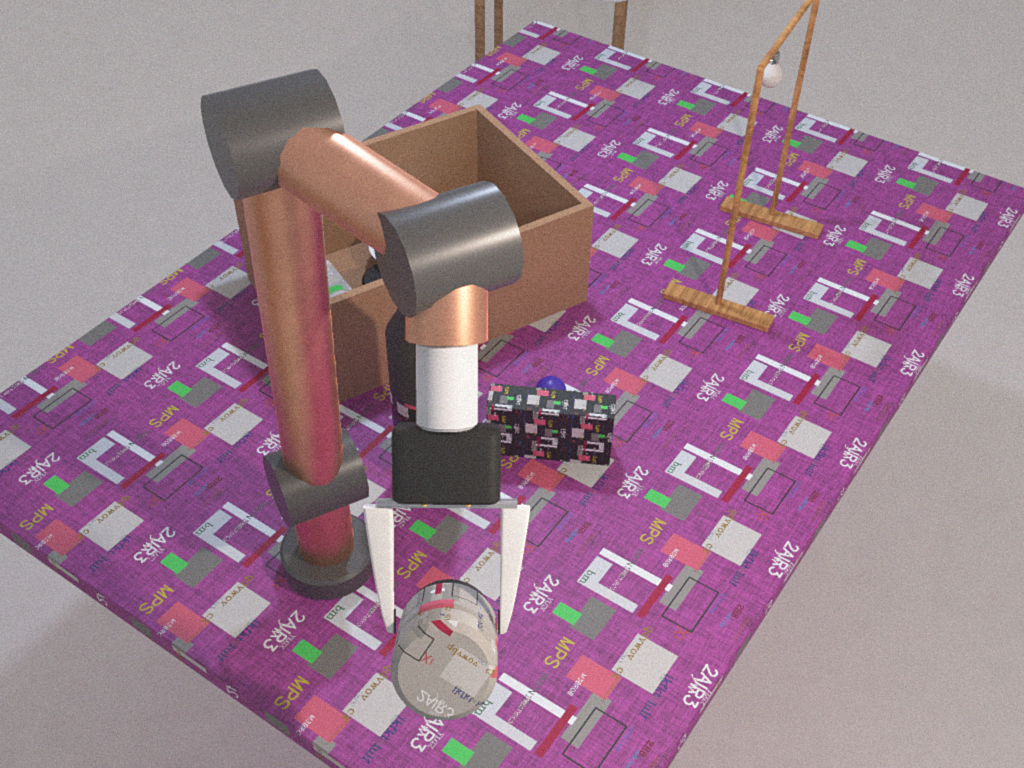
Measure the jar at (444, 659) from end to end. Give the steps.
Real size: about 11.8 cm
Opposite edges: (444, 579), (444, 719)
Size in the image = 719 - 579 = 140 px
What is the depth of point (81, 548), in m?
1.372
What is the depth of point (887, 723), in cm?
208.9
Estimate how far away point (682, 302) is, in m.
1.693
